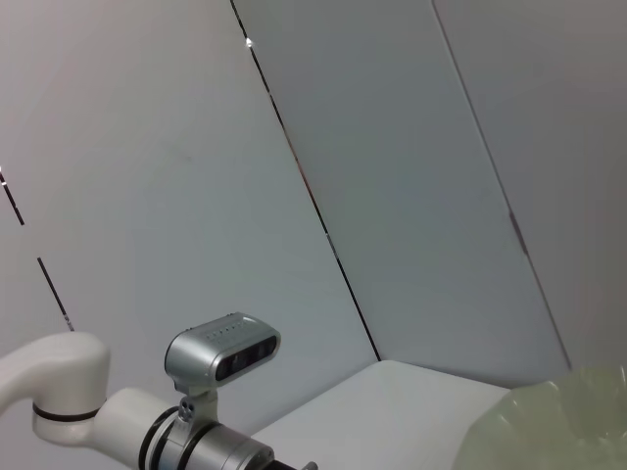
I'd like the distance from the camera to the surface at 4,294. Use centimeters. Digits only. 77.5
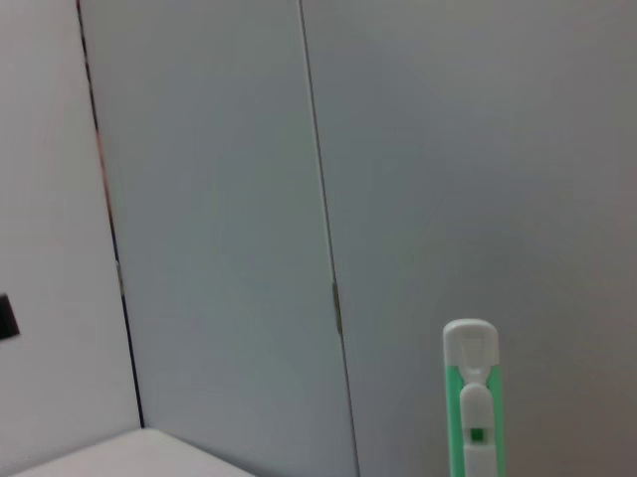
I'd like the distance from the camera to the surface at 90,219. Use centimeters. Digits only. 78.5
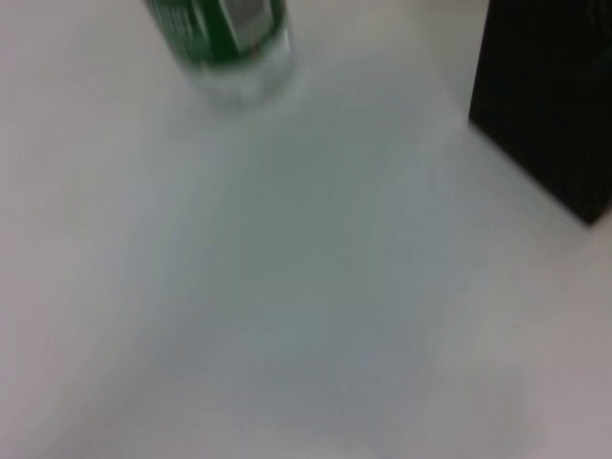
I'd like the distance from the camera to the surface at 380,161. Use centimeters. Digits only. 25.5
